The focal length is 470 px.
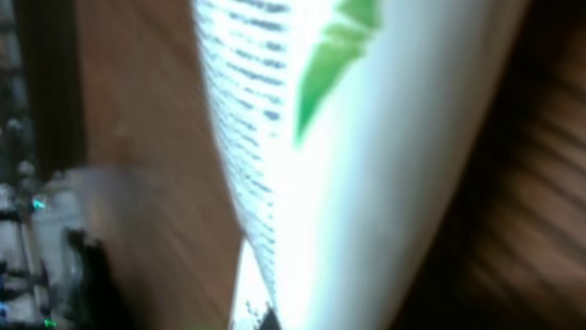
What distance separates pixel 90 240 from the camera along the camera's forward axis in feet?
1.745

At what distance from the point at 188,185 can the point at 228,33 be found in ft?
0.476

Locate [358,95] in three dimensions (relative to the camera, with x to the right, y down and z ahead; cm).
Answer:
(0.9, -1.0, 6.5)

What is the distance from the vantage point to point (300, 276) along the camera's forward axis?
2.98 inches

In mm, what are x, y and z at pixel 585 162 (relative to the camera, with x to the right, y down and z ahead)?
(43, 0, 66)

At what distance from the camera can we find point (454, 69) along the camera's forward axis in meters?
0.062

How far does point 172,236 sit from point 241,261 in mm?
87

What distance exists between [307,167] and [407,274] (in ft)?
0.079

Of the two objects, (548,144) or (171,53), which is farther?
(171,53)

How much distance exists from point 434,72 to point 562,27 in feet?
0.072

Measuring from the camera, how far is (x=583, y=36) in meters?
0.063

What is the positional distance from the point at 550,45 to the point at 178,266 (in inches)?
8.99

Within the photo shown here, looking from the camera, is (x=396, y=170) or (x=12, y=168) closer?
(x=396, y=170)

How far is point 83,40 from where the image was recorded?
1.254 ft

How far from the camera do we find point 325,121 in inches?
2.69

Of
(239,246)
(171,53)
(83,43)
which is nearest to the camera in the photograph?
(239,246)

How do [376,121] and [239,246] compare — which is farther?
[239,246]

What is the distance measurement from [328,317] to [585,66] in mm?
54

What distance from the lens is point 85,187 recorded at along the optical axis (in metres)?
0.506

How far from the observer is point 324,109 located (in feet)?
0.223

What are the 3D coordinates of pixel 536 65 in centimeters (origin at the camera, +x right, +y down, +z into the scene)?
(3.8, -1.6, 7.0)

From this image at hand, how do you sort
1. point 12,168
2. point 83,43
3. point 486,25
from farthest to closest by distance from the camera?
1. point 12,168
2. point 83,43
3. point 486,25

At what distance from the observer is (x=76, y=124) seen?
0.458m
